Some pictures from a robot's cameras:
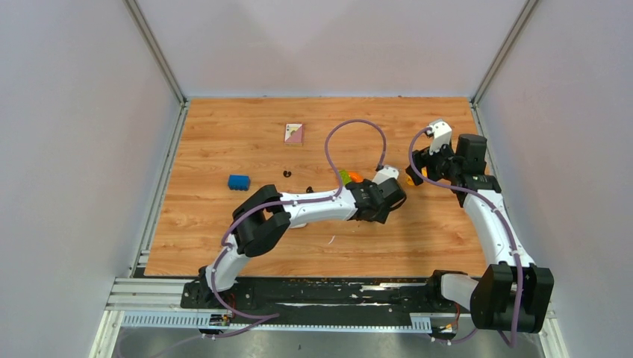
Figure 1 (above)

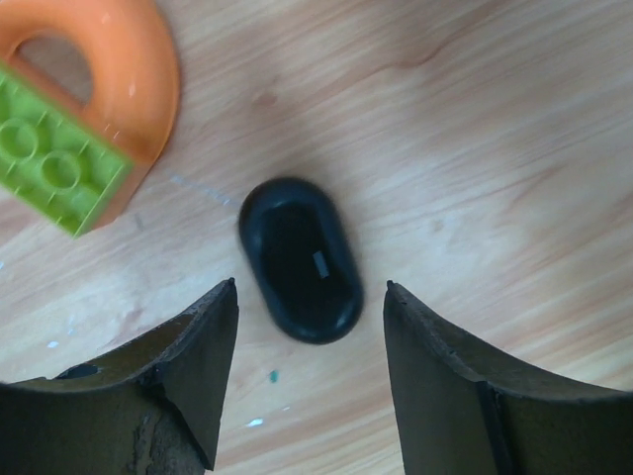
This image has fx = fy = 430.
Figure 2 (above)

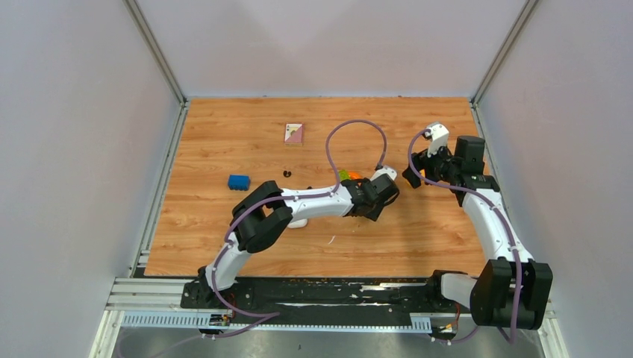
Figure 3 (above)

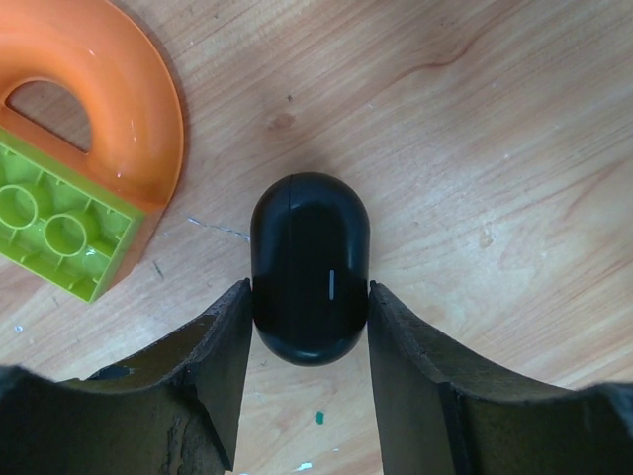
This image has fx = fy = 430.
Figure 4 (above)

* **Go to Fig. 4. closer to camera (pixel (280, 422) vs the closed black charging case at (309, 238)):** the closed black charging case at (309, 238)
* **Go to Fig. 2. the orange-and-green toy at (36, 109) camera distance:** 0.139 metres
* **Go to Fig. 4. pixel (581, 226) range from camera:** 0.153 metres
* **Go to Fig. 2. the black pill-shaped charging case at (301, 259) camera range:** 0.157 metres
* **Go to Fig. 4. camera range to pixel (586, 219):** 0.152 metres
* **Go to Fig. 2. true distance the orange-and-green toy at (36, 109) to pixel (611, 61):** 0.207 metres
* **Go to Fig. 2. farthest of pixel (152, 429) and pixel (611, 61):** pixel (611, 61)
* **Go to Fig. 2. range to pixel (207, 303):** 0.119 metres
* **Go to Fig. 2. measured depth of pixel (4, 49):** 0.151 metres
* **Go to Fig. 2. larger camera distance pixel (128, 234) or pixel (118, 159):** pixel (128, 234)
